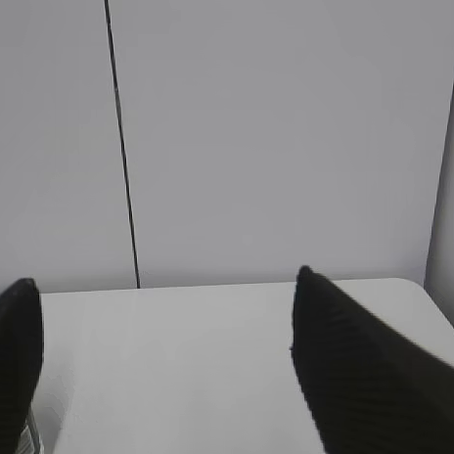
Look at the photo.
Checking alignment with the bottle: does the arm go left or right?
left
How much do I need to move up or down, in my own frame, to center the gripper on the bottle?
26.4 centimetres down
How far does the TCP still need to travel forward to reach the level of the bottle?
18.0 centimetres
